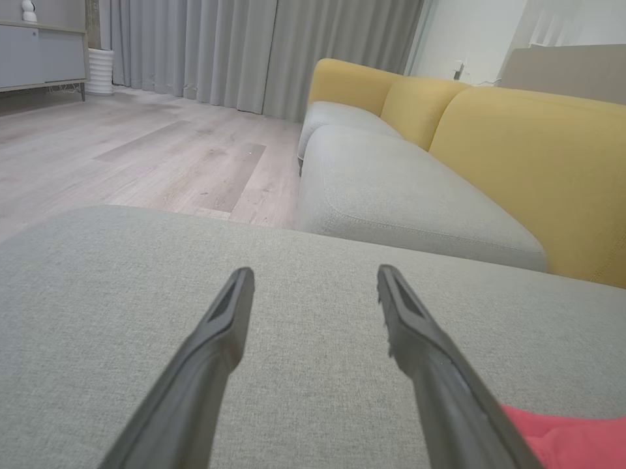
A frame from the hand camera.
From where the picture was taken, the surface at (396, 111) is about 7.5 ft away.
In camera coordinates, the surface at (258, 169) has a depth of 6.2 ft.
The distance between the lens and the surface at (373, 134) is 4.9 ft.
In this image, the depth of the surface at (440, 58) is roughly 8.3 ft.
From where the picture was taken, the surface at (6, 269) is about 1.0 ft away.
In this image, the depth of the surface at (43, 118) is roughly 6.3 ft.
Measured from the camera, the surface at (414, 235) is 2.2 ft away.
